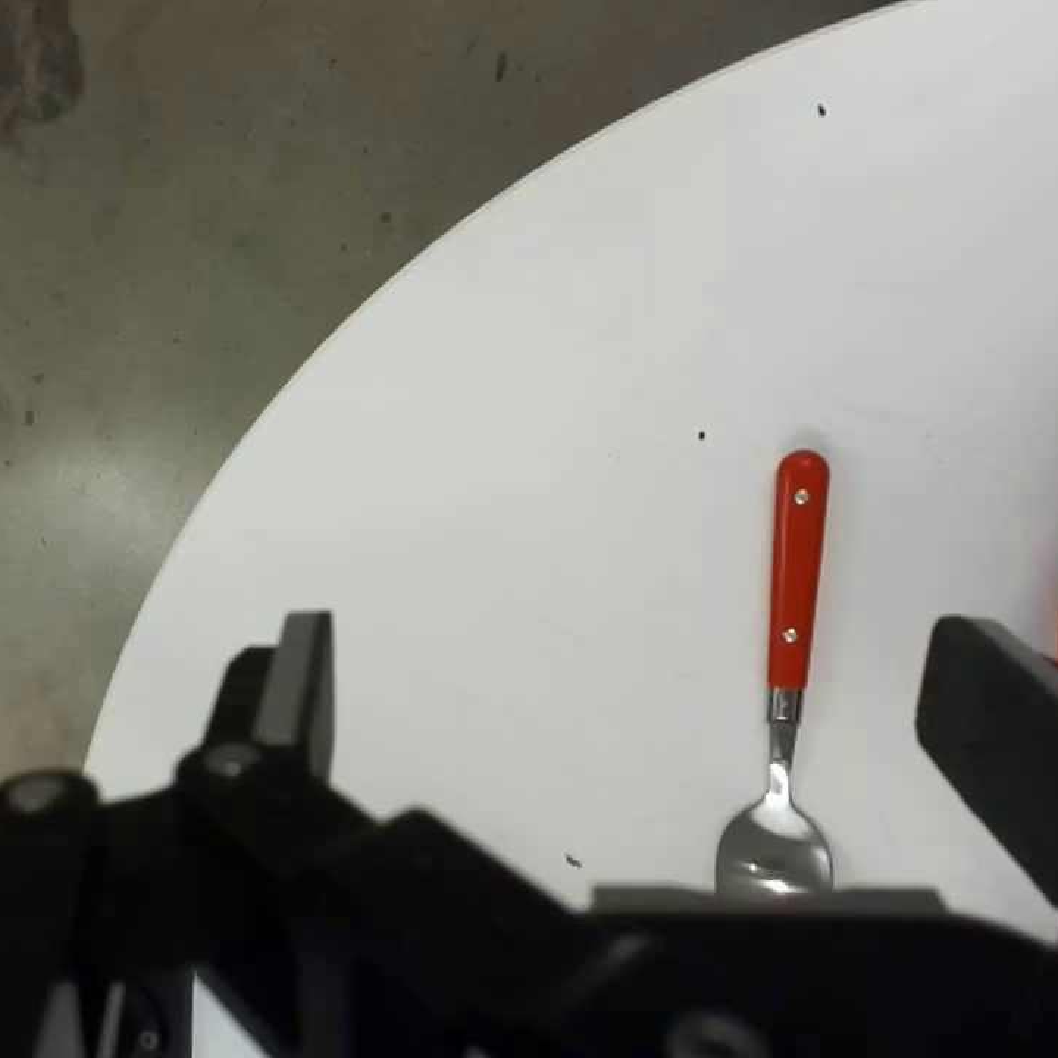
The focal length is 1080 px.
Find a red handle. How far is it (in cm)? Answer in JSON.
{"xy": [803, 468], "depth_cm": 39.2}
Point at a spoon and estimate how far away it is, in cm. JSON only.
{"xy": [769, 857], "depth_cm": 41.1}
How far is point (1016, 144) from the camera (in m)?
0.366
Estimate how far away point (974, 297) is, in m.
0.373
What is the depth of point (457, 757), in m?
0.454
